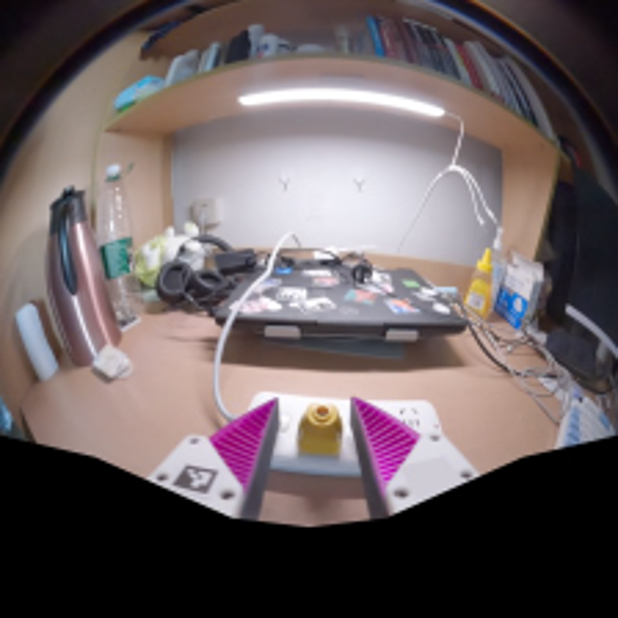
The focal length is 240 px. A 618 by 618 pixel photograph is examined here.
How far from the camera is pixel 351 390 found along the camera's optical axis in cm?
26.8

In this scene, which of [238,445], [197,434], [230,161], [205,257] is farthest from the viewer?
[230,161]

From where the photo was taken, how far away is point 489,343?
0.35 metres

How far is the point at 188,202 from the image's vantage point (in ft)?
2.25

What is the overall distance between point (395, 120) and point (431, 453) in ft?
2.61

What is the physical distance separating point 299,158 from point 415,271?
0.46 metres

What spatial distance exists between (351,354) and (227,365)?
0.17m

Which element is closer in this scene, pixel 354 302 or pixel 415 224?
pixel 354 302

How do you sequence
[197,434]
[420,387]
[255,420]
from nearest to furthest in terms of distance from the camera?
[255,420] < [197,434] < [420,387]

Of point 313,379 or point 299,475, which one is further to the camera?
point 313,379

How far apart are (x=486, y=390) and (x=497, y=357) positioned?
106 mm

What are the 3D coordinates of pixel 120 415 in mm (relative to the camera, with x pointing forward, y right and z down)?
(192, -223, 126)

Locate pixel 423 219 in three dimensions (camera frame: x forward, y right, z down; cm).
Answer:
(65.3, 35.3, -27.6)

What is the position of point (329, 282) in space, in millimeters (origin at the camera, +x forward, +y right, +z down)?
(412, 35, -44)

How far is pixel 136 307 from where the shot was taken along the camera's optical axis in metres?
0.39

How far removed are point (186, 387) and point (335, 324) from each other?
0.20 metres

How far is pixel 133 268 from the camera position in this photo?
388 millimetres

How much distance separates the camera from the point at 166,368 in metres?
0.28

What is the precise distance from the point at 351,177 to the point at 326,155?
0.326ft

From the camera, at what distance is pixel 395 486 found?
6.3 cm

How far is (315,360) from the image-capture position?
318 millimetres

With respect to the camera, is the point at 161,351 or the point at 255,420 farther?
the point at 161,351

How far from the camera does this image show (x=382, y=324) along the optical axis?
29.3cm
